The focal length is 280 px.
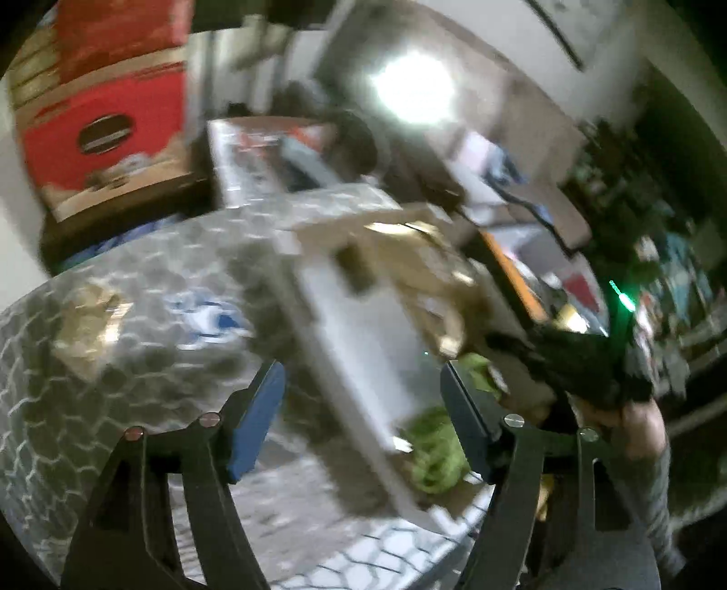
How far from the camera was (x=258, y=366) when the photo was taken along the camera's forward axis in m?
0.21

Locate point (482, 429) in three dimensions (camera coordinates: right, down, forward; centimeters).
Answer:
(3.8, 4.3, 7.5)

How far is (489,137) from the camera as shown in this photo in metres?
1.06

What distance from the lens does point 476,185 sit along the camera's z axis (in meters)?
0.73

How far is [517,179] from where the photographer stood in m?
1.12

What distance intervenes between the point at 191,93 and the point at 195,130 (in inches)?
7.05

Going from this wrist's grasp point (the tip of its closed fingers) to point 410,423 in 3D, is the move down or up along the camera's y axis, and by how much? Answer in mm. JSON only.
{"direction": "down", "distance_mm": 68}

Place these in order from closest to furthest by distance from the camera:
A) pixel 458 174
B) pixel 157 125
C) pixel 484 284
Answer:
pixel 484 284 → pixel 157 125 → pixel 458 174

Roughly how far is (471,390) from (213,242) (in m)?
0.25

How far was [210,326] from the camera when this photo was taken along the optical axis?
0.680 feet

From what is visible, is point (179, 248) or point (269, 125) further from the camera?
point (269, 125)

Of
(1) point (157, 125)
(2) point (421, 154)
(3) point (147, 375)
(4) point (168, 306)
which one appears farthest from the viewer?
(2) point (421, 154)

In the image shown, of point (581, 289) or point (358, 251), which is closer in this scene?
point (358, 251)

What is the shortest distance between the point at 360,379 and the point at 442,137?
909 mm

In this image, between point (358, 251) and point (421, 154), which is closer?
point (358, 251)

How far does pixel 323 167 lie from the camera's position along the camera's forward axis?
0.57m

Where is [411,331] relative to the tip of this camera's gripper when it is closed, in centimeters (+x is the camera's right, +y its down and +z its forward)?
(3.9, -0.6, 8.2)

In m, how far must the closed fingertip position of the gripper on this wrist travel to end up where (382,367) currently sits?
0.09

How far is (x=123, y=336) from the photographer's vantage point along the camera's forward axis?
16.9cm

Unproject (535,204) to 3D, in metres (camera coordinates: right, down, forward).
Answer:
(0.751, -0.379, 0.993)

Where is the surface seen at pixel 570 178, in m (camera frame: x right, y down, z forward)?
(1.649, -0.902, 1.613)

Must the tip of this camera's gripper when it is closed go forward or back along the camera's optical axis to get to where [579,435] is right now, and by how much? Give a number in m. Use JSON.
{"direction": "back", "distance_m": 0.069}

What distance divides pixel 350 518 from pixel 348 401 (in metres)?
0.11

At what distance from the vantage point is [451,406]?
3.99 inches

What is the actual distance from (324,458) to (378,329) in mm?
114

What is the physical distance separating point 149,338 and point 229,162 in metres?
0.44

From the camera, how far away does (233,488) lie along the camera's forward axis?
6.11 inches
